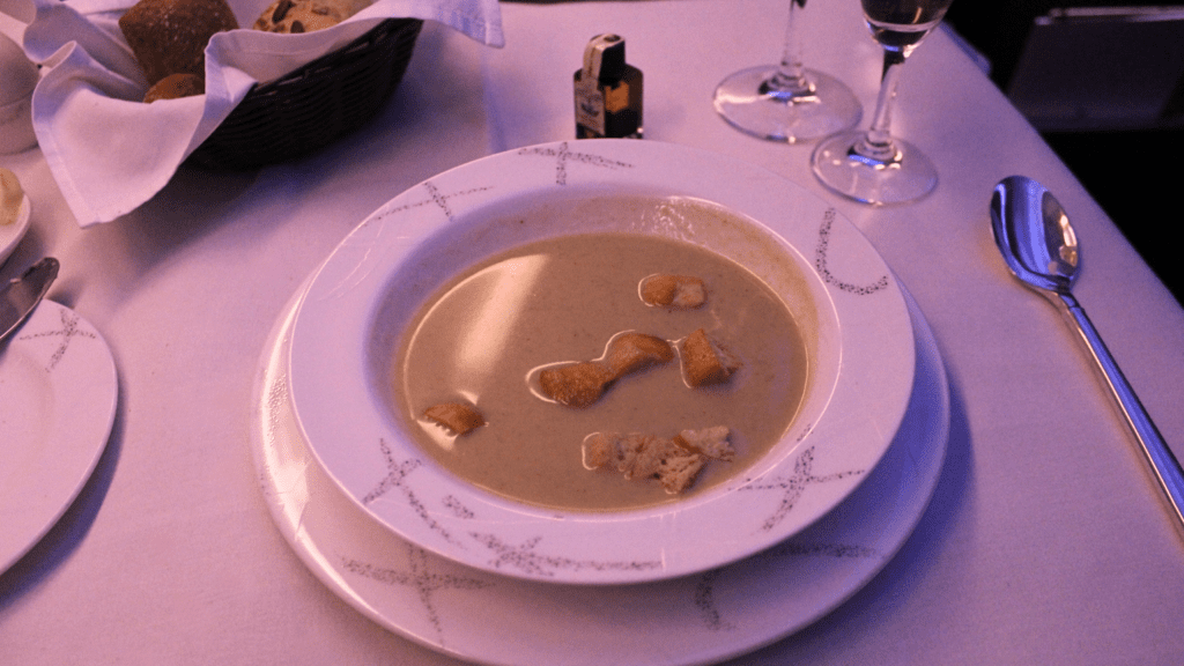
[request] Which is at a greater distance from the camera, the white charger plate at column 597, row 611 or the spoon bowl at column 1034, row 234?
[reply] I'd go with the spoon bowl.
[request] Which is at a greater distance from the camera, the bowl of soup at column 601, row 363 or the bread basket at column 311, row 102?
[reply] I'd go with the bread basket.
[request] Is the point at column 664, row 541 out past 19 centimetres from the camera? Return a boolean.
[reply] true
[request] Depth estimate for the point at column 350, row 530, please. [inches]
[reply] Approximately 11.3 inches.
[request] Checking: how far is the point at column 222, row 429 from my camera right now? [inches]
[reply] 13.7 inches or so.
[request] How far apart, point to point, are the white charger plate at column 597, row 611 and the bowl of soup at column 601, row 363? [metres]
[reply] I get 0.110 metres.
